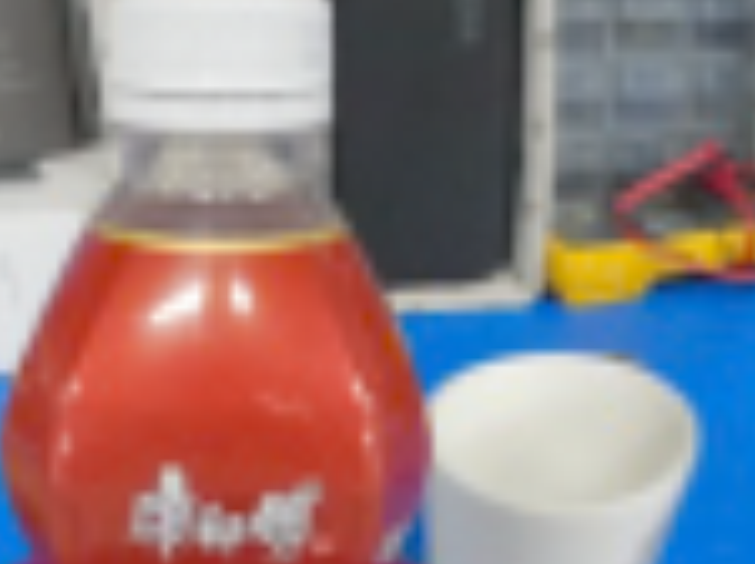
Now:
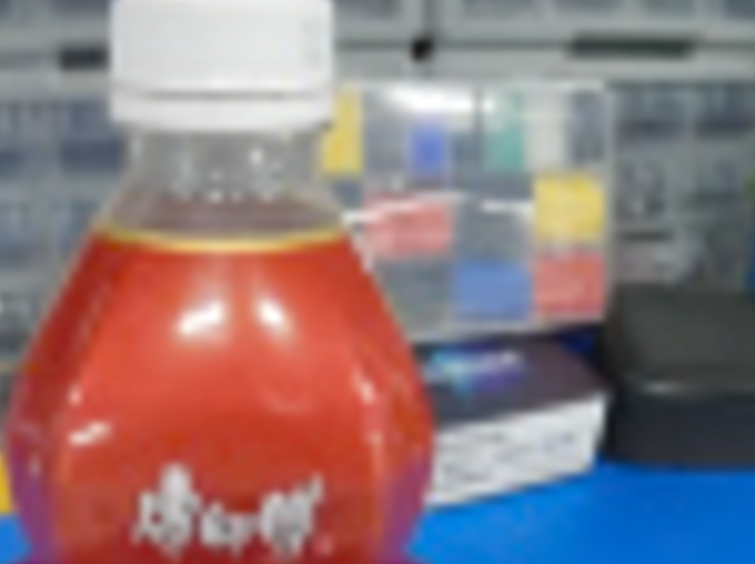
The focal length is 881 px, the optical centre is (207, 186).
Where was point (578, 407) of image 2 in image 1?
out of view
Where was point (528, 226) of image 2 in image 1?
out of view
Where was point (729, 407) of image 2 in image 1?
out of view
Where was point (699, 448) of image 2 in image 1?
out of view
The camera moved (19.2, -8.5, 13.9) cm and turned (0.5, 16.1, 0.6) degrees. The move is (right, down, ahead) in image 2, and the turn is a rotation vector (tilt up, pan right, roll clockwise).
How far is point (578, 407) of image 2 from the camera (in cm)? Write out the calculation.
In image 1: out of view, so can't triangulate
Estimated depth ≈ 39.4 cm
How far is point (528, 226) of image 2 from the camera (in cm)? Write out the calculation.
In image 1: out of view, so can't triangulate
Estimated depth ≈ 44.6 cm
